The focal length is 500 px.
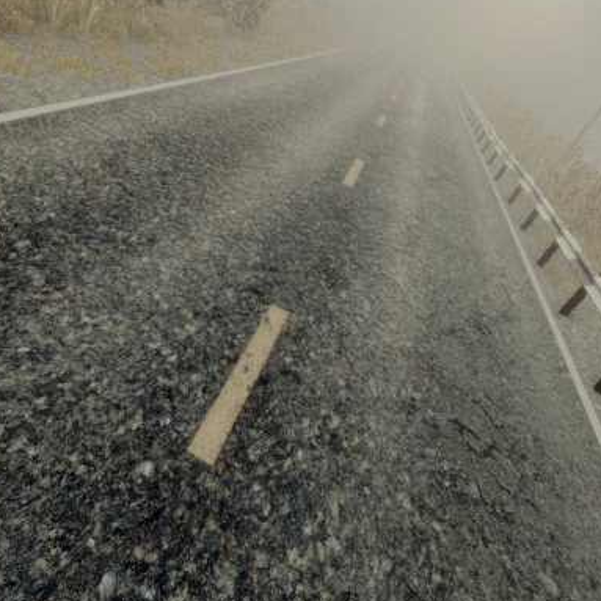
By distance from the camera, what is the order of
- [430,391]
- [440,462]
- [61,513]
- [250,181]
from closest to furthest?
1. [61,513]
2. [440,462]
3. [430,391]
4. [250,181]

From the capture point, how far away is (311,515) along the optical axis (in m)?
3.13

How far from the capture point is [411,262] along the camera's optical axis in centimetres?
674

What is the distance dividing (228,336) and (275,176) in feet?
11.9

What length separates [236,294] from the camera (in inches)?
173

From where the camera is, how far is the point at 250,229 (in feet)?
17.8

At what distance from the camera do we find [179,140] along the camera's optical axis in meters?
6.54

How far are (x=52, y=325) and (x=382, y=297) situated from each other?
3435mm

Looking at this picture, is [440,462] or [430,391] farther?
[430,391]

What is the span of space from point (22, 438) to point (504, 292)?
22.0 ft

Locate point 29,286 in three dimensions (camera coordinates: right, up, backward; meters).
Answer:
(-1.88, 0.11, -3.42)

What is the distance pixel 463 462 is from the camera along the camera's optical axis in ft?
13.7

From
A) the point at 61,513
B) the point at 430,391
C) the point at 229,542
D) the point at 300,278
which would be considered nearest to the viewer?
the point at 61,513

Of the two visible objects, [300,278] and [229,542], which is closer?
[229,542]

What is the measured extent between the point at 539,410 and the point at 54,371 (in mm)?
4610

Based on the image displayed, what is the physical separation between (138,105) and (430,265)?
4.78 m

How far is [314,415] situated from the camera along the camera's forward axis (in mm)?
3750

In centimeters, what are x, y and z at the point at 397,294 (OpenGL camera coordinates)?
(110, 11, -584)

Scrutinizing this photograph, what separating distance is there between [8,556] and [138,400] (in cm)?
103

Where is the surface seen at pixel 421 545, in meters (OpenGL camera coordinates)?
(0.74, -1.48, -3.36)

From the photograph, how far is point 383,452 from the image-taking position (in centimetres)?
380

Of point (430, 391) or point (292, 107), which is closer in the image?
point (430, 391)
